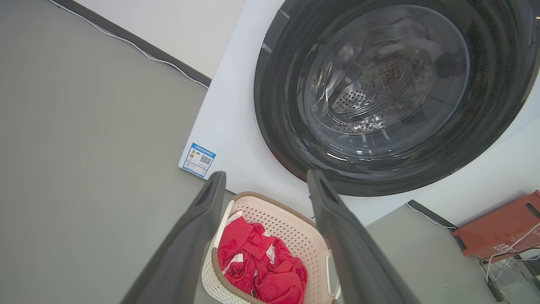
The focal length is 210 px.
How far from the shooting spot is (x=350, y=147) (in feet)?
1.585

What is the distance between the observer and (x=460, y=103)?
376mm

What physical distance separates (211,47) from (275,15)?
0.557 m

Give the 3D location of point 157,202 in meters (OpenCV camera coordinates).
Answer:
(-0.271, 0.096, 0.500)

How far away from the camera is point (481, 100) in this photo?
1.163 ft

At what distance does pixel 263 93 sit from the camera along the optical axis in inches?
15.47

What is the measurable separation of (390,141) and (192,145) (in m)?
0.469

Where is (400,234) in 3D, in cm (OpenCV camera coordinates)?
(68.6, 37.5, 107.0)

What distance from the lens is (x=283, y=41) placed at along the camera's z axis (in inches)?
13.04

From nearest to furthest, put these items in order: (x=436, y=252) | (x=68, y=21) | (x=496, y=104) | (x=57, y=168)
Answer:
(x=496, y=104) < (x=57, y=168) < (x=68, y=21) < (x=436, y=252)

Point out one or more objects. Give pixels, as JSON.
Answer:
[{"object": "orange-red box", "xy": [502, 223]}]

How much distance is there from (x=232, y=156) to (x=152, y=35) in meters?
0.639

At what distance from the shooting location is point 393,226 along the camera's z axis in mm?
1091

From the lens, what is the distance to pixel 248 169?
0.548 metres

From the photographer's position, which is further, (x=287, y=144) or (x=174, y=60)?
(x=174, y=60)

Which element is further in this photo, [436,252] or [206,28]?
[436,252]

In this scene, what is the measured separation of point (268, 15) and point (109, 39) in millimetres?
825

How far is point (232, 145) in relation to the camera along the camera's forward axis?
506 mm
